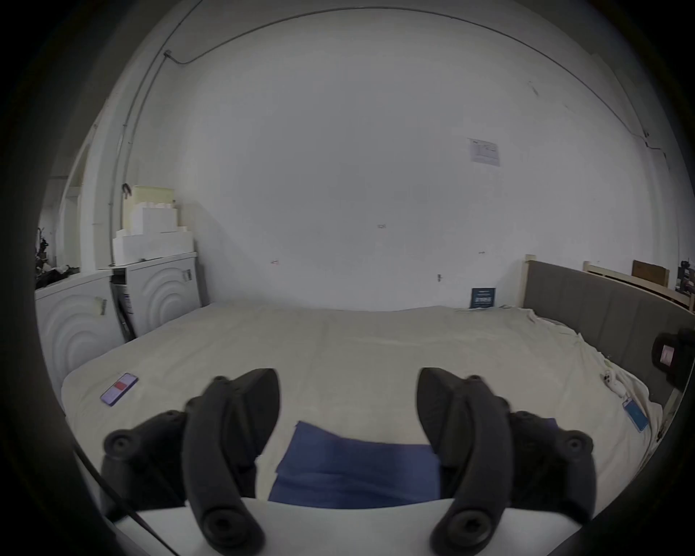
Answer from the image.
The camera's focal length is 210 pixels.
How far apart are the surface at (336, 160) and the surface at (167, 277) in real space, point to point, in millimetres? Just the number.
1203
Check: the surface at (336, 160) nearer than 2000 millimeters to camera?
Yep
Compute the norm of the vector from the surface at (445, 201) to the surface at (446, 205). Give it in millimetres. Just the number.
22
